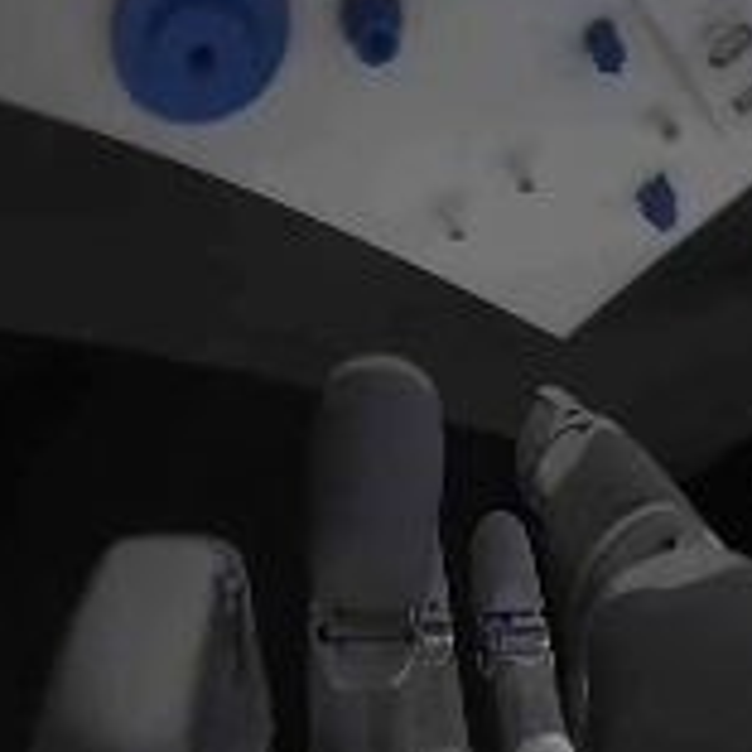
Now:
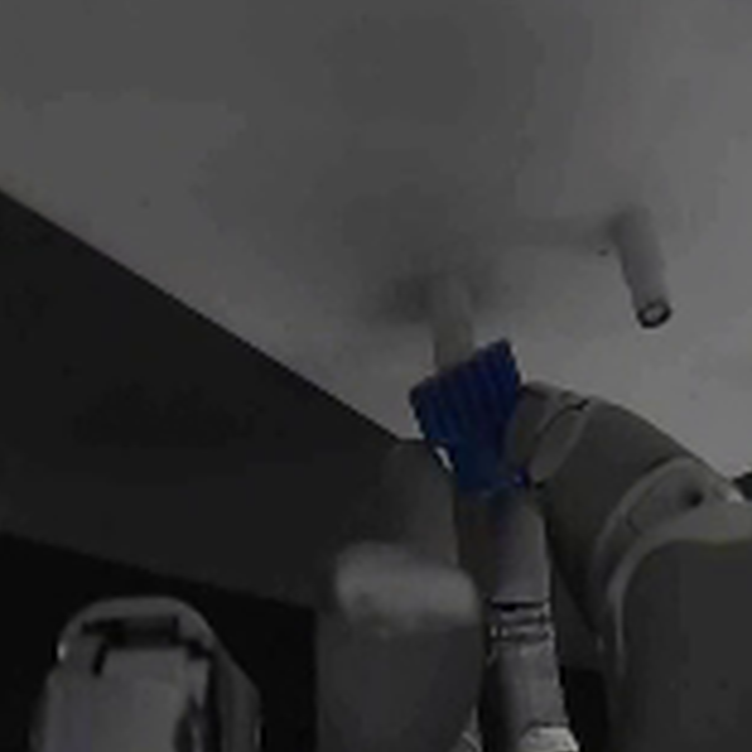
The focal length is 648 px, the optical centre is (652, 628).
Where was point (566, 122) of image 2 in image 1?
[467, 134]
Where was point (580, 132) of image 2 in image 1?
[474, 135]
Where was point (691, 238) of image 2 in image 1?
[541, 156]
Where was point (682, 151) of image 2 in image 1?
[518, 125]
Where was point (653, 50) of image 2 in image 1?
[489, 99]
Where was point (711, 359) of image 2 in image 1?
[583, 207]
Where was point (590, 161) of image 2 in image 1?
[482, 143]
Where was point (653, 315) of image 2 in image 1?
[523, 195]
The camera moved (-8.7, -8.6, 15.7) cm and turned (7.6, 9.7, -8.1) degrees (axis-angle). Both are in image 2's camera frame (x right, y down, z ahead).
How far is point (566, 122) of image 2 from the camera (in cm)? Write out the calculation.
Same point in image 1: (467, 134)
Lens distortion: too large to triangulate
Depth ≈ 9.7 cm
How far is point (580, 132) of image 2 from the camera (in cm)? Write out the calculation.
Same point in image 1: (474, 135)
Lens distortion: too large to triangulate
Depth ≈ 10.0 cm
